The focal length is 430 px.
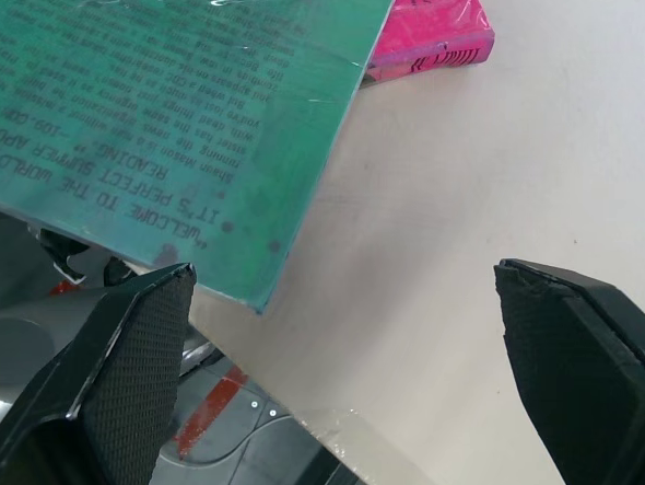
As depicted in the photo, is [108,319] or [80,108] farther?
[80,108]

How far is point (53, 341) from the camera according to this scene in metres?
0.303

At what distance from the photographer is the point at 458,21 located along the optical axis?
0.223 metres

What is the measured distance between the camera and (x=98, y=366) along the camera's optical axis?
6.2 centimetres

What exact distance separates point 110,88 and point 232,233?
2.50 inches

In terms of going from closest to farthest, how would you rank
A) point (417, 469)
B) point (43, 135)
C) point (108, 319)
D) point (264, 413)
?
1. point (108, 319)
2. point (43, 135)
3. point (417, 469)
4. point (264, 413)

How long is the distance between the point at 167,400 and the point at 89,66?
0.383ft

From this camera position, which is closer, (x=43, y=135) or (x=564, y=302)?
(x=564, y=302)

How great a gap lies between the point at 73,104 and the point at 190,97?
0.038 metres

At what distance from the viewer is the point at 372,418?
197 millimetres

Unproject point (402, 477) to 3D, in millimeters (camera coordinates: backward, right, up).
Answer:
(-192, 35, -104)

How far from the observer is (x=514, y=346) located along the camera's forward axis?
3.74 inches

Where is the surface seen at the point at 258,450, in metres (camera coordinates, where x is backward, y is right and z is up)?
(-0.871, -0.129, -0.420)

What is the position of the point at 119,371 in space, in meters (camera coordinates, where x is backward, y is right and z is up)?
(-0.065, -0.031, -0.020)

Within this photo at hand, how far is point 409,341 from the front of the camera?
203 mm

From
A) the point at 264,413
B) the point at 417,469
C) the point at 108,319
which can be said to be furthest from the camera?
the point at 264,413

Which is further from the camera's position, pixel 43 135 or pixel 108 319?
pixel 43 135

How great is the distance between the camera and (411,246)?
21.4 cm

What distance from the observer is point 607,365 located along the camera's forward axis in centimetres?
6.5

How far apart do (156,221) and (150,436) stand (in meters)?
0.074

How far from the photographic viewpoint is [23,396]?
61 millimetres

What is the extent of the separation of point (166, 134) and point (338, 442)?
0.484 feet
